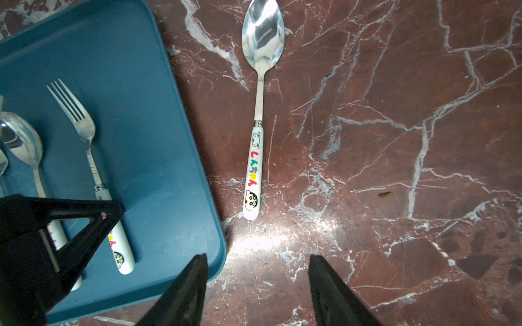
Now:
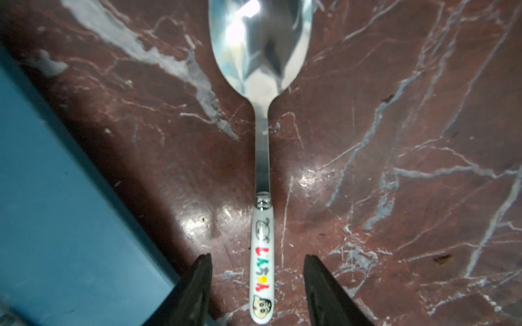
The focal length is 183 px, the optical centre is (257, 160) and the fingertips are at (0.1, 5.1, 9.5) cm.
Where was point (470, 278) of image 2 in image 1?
[413, 219]
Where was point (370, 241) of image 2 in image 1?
[328, 169]
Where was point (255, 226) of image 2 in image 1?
[252, 138]
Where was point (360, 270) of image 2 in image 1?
[323, 195]
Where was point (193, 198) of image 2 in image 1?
[221, 122]
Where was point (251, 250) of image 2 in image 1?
[248, 157]
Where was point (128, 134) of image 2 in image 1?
[197, 83]
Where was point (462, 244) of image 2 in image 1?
[398, 183]
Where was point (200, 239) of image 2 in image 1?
[220, 150]
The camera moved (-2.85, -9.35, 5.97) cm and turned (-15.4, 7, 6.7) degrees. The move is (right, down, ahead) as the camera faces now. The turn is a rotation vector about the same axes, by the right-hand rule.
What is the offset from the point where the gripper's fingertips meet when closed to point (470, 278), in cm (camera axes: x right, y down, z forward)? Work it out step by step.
Match in image 1: (413, 219)
Lens distortion: small
Without the rotation = (413, 219) rotated by (15.4, -7, -6.7) degrees = (376, 150)
Shift in y = 150 − 278 = -128 px
Pixels from centre = 150 − 160 = -10 px
Depth = (focal length × move down − pixels from centre × move ahead) / shift = (183 × (-9.35) − (-10) × 5.97) / (-128) = (-1711.05 − (-59.7)) / (-128) = -1651.35 / (-128) = 12.9 cm
Right of the camera ≈ 15.1 cm
Down from the camera ≈ 7.7 cm
From the fingertips = (right, down, depth) − fingertips = (15.1, 7.7, 12.9) − (0.1, 5.1, 9.5) = (15.0, 2.6, 3.4) cm
If I closed now, would that point be between the fingertips? no
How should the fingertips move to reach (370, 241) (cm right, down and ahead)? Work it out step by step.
Match in image 1: (328, 169)
Lens distortion: small
Without the rotation = (328, 169) rotated by (15.4, -7, -6.7) degrees = (303, 113)
Shift in y = 113 − 241 = -128 px
Pixels from centre = 113 − 160 = -47 px
Depth = (focal length × move down − pixels from centre × move ahead) / shift = (183 × (-9.35) − (-47) × 5.97) / (-128) = (-1711.05 − (-280.59)) / (-128) = -1430.46 / (-128) = 11.2 cm
Right of the camera ≈ 7.0 cm
Down from the camera ≈ 4.6 cm
From the fingertips = (right, down, depth) − fingertips = (7.0, 4.6, 11.2) − (0.1, 5.1, 9.5) = (6.9, -0.5, 1.7) cm
If I closed now, would that point be between the fingertips? no
